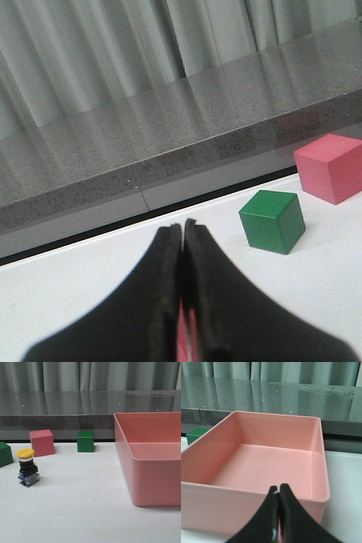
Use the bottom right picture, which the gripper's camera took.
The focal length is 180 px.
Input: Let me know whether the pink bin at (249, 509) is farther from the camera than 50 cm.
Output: No
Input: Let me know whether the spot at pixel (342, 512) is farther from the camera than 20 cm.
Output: Yes
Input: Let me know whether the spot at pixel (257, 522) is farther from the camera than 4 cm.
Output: Yes
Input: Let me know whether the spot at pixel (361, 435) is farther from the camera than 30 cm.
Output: Yes
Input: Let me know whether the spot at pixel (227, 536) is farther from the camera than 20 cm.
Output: Yes
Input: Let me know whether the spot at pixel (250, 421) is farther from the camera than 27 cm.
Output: Yes
